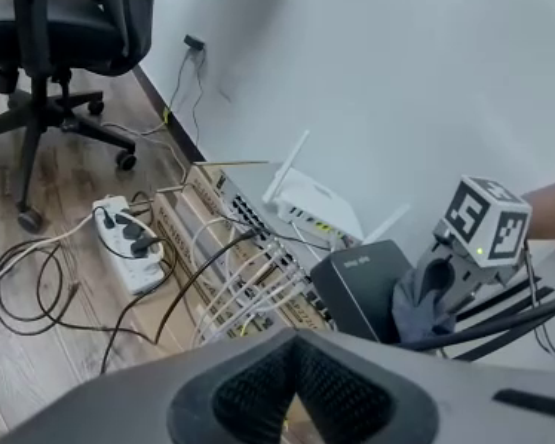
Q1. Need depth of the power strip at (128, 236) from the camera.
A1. About 43.1 centimetres.

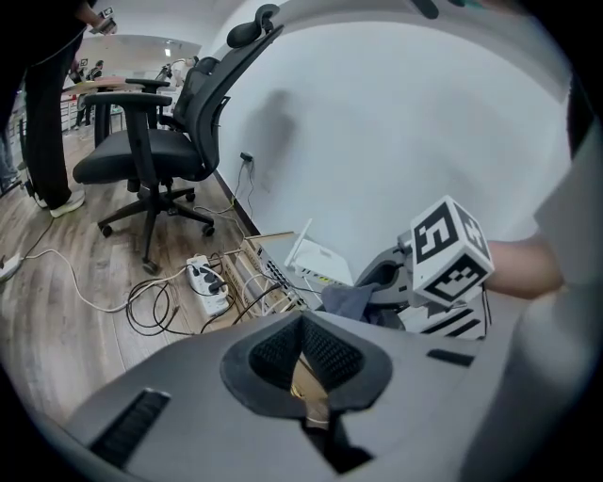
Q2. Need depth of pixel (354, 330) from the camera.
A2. About 7.4 centimetres.

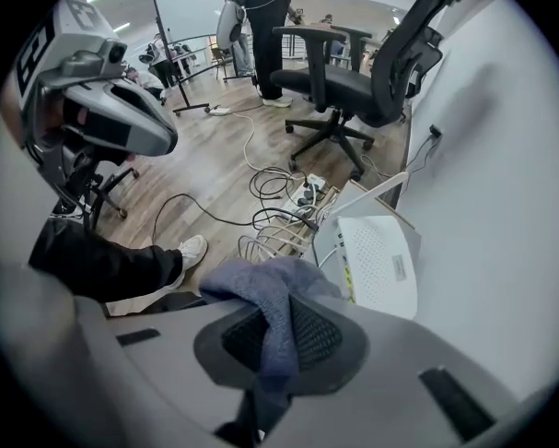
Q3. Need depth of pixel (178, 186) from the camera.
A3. About 79.4 centimetres.

